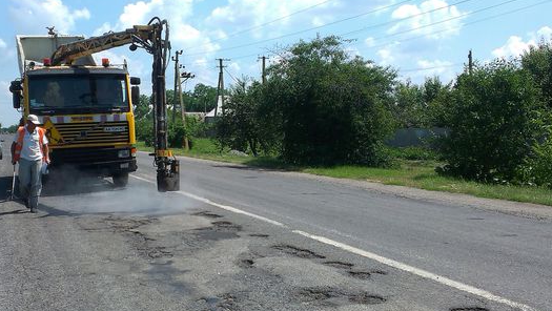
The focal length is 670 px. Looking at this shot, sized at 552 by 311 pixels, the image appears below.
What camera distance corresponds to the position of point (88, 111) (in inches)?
574

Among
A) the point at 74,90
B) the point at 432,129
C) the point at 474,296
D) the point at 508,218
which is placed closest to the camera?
the point at 474,296

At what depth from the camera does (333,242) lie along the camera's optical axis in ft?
28.5

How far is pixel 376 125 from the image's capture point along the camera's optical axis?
1096 inches

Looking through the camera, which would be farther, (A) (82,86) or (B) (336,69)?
(B) (336,69)

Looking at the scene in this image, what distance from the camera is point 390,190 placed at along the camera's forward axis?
17.8 m

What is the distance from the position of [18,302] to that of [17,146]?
6586 millimetres

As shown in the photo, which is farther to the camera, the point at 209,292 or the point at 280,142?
the point at 280,142

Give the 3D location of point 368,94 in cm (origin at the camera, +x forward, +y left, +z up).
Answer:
(2748, -375, 250)

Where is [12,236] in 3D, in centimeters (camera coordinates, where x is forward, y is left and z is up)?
(931, 379, -117)

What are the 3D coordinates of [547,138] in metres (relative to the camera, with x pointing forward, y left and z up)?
(20.44, -8.07, 0.51)

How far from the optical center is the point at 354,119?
89.8 feet

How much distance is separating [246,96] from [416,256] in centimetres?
3178

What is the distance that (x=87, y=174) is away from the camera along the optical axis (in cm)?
1521

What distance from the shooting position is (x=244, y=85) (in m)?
41.5

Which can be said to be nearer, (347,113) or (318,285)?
(318,285)

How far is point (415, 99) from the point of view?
64602mm

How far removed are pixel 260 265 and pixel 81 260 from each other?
83.8 inches

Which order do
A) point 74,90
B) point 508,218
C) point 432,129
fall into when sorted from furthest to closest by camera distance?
point 432,129
point 74,90
point 508,218

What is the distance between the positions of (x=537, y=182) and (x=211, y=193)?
9.94 meters

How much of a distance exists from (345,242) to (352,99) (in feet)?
62.9

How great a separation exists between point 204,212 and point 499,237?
485cm

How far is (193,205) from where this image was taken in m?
12.6
